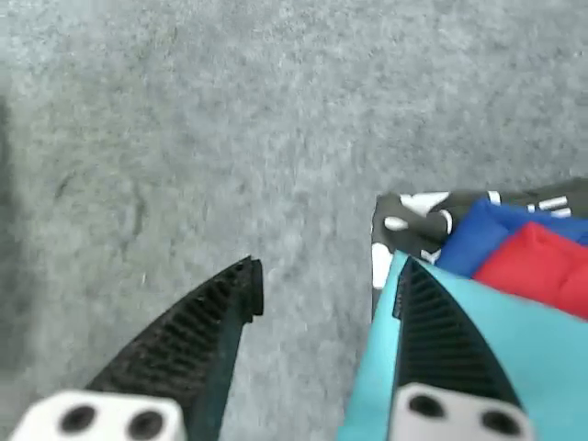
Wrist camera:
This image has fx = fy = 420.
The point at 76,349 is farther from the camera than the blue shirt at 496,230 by fifty-three millimetres.
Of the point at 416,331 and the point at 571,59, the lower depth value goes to the point at 416,331.
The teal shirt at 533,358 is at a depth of one hundred fifty-eight millimetres.
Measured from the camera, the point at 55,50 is two hundred eleven millimetres away.
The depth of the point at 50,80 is two hundred fourteen millimetres.
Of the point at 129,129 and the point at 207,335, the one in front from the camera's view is the point at 207,335.
